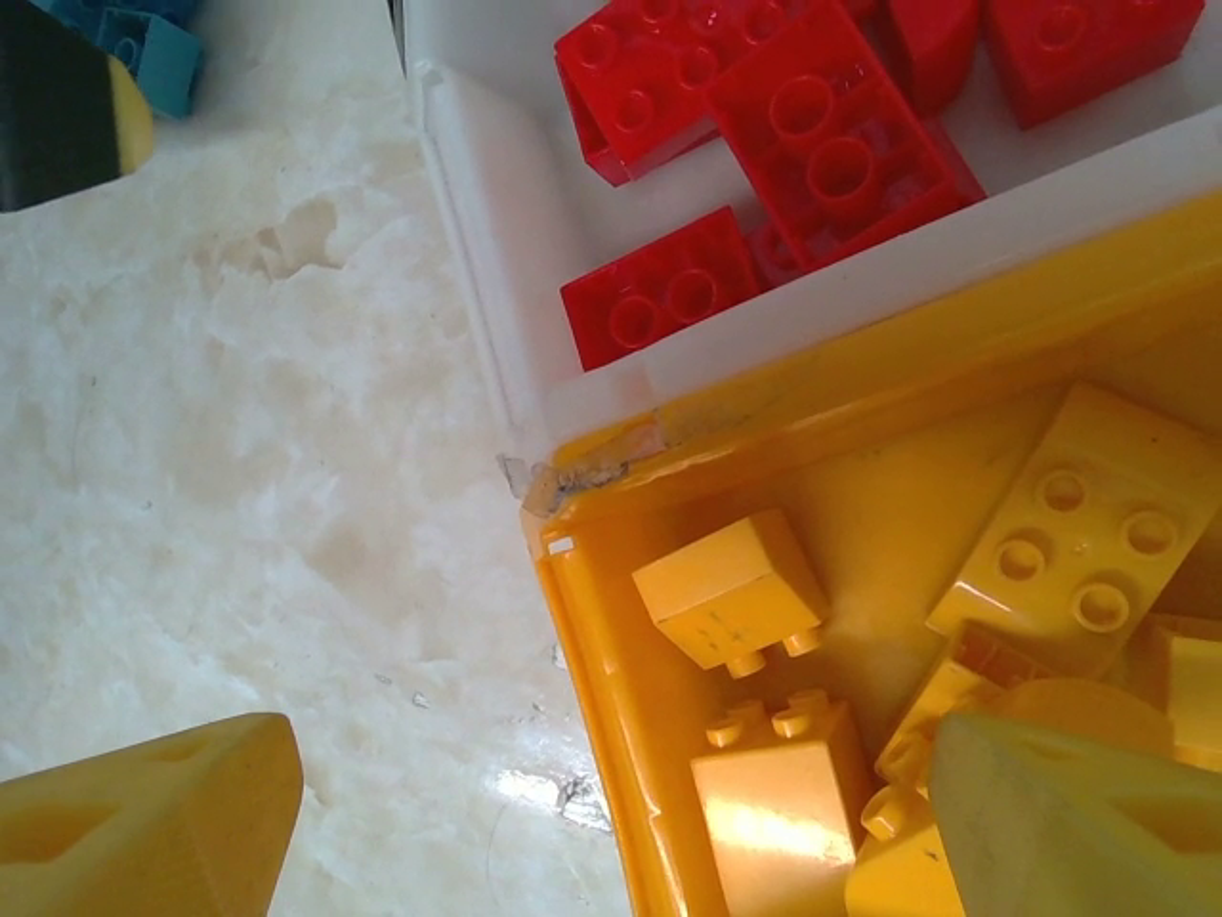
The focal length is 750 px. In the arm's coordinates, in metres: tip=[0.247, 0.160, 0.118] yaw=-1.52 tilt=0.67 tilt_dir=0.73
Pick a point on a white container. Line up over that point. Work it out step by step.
White container: pixel (537, 220)
Spot straight below the gripper: (785, 638)
Offset right in the picture ≈ -0.063 m
Offset up in the picture ≈ 0.105 m
Picture right, in the arm's axes = (cos(yaw), sin(yaw)) = (cos(-1.52), sin(-1.52)) = (0.051, -0.999)
Picture up, in the arm's axes = (-sin(yaw), cos(yaw)) = (0.999, 0.051)
Move = offset right * picture right + offset up * picture up = -0.063 * (0.051, -0.999) + 0.105 * (0.999, 0.051) = (0.102, 0.068) m
Target = tip + move = (0.247, 0.160) + (0.102, 0.068) = (0.349, 0.228) m
Length of the move = sqrt(0.102^2 + 0.068^2) = 0.123 m
Already lined up (within 0.02 m)? 0.123 >= 0.02, so no
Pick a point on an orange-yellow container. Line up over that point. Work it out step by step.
Orange-yellow container: pixel (902, 449)
Spot straight below the gripper: (785, 638)
Offset right in the picture ≈ 0.024 m
Offset up in the picture ≈ 0.044 m
Picture right, in the arm's axes = (cos(yaw), sin(yaw)) = (cos(-1.52), sin(-1.52)) = (0.051, -0.999)
Picture up, in the arm's axes = (-sin(yaw), cos(yaw)) = (0.999, 0.051)
Move = offset right * picture right + offset up * picture up = 0.024 * (0.051, -0.999) + 0.044 * (0.999, 0.051) = (0.045, -0.022) m
Target = tip + move = (0.247, 0.160) + (0.045, -0.022) = (0.292, 0.138) m
Length of the move = sqrt(0.045^2 + (-0.022)^2) = 0.050 m
Already lined up (within 0.02 m)? 0.050 >= 0.02, so no
